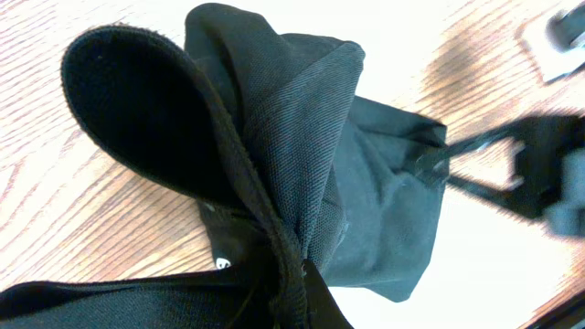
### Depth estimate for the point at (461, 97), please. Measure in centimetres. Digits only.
28.2

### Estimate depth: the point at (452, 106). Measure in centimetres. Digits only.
28.3

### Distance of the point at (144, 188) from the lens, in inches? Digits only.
9.6

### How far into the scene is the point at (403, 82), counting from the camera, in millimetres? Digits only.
266

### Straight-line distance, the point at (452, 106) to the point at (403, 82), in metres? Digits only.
0.059

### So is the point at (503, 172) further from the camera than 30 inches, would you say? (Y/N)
N

